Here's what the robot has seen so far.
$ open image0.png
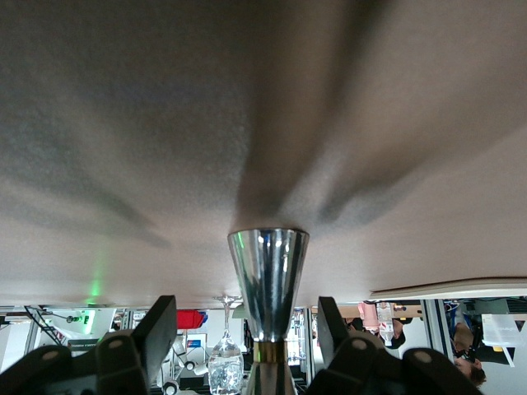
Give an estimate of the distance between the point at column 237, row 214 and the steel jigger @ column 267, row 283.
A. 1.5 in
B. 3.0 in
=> A
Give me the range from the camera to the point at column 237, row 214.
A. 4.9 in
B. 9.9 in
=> A
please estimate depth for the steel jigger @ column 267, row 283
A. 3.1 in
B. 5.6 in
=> B
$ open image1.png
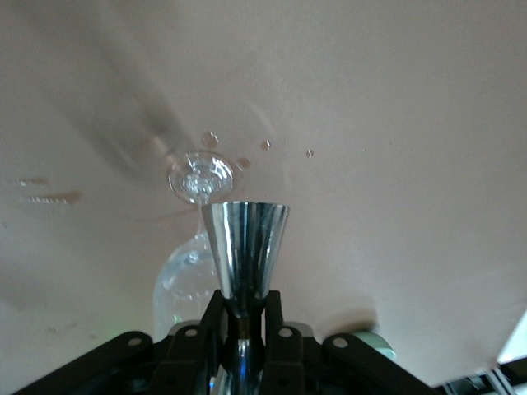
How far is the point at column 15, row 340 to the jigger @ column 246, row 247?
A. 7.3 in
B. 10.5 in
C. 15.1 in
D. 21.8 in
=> D
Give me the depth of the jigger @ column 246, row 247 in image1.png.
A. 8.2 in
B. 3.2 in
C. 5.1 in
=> C
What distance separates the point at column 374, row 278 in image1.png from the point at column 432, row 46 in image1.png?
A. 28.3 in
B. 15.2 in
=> B
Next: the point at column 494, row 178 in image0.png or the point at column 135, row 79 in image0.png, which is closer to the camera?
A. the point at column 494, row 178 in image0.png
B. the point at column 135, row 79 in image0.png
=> B
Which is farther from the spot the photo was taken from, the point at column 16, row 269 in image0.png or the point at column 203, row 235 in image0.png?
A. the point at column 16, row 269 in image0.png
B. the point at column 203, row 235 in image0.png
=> A
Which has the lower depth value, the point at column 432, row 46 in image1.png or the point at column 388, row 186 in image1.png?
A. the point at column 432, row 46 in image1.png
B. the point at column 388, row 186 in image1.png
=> A
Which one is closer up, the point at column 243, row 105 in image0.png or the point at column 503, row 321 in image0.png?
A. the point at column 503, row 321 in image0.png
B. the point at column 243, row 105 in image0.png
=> B
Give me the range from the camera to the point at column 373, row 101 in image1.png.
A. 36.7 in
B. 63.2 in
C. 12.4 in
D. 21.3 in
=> C
